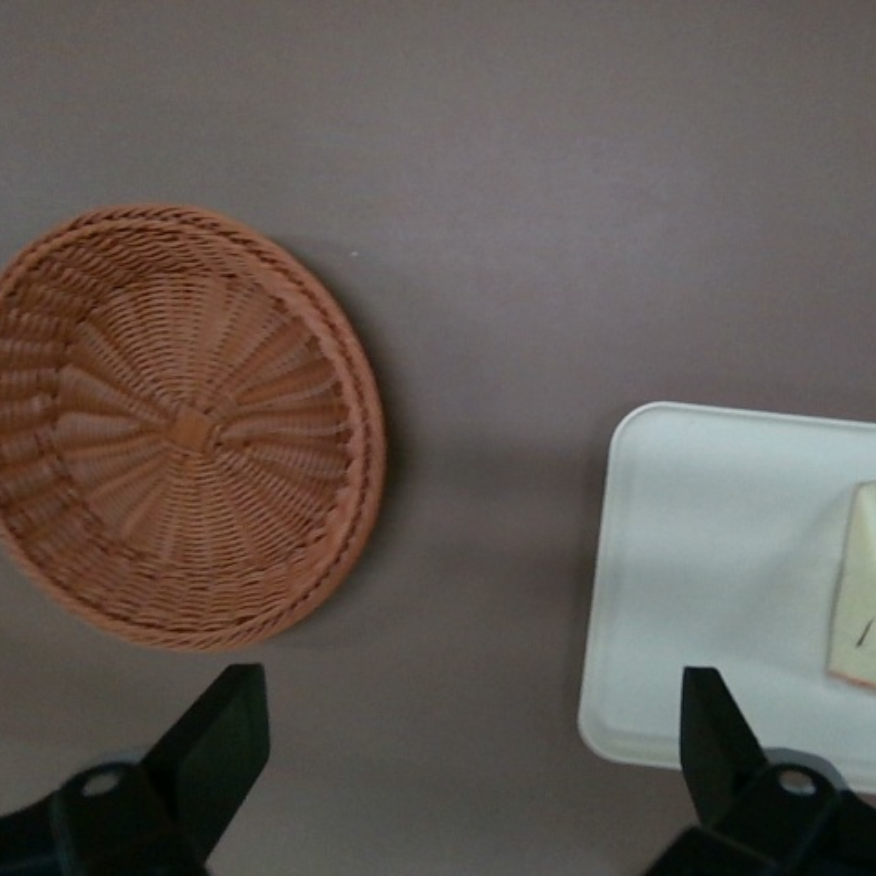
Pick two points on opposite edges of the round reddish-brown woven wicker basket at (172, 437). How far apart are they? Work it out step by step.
True size ≈ 28.8 cm
Opposite edges: (60, 229), (287, 627)
Size in the image = √((287 - 60)² + (627 - 229)²) = 458 px
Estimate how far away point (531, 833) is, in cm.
54.4
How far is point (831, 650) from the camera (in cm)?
50.0
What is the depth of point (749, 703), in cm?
51.2
